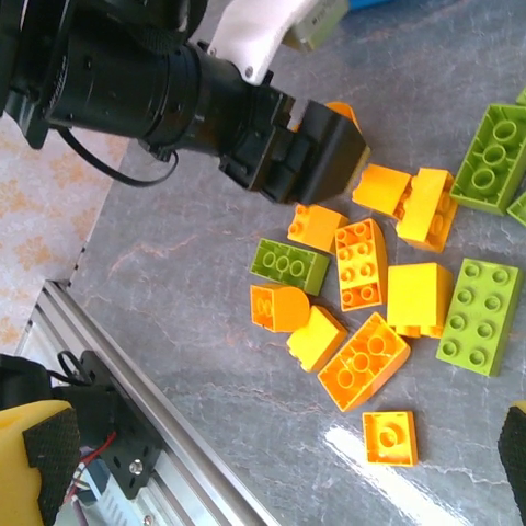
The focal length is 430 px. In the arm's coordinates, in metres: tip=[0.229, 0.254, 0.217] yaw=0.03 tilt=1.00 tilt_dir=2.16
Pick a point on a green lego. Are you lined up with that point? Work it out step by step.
Green lego: pixel (503, 147)
Where the gripper would land, going straight down: (517, 413)
Gap right in the picture ≈ 0.023 m (as if seen from straight overhead; perspective puts the point's pixel left of the landing spot)
Gap up in the picture ≈ 0.155 m
Picture right, in the arm's axes = (cos(yaw), sin(yaw)) = (cos(0.03), sin(0.03)) = (1.000, 0.030)
Picture up, in the arm's axes = (-sin(yaw), cos(yaw)) = (-0.030, 1.000)
Move = gap right × picture right + gap up × picture up = 0.023 × (1.000, 0.030) + 0.155 × (-0.030, 1.000) = (0.018, 0.156) m
Target = tip + move = (0.229, 0.254) + (0.018, 0.156) = (0.247, 0.410) m
Distance to move = √(0.018² + 0.156²) = 0.157 m
Lined up (within 0.02 m)? 0.157 ≥ 0.02, so no
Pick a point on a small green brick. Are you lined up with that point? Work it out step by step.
Small green brick: pixel (278, 262)
Where the gripper would land, going straight down: (517, 413)
Gap right in the picture ≈ -0.157 m
Gap up in the picture ≈ 0.119 m
Picture right, in the arm's axes = (cos(yaw), sin(yaw)) = (cos(0.03), sin(0.03)) = (1.000, 0.030)
Picture up, in the arm's axes = (-sin(yaw), cos(yaw)) = (-0.030, 1.000)
Move = gap right × picture right + gap up × picture up = -0.157 × (1.000, 0.030) + 0.119 × (-0.030, 1.000) = (-0.161, 0.114) m
Target = tip + move = (0.229, 0.254) + (-0.161, 0.114) = (0.068, 0.368) m
Distance to move = √((-0.161)² + 0.114²) = 0.197 m
Lined up (within 0.02 m)? 0.197 ≥ 0.02, so no
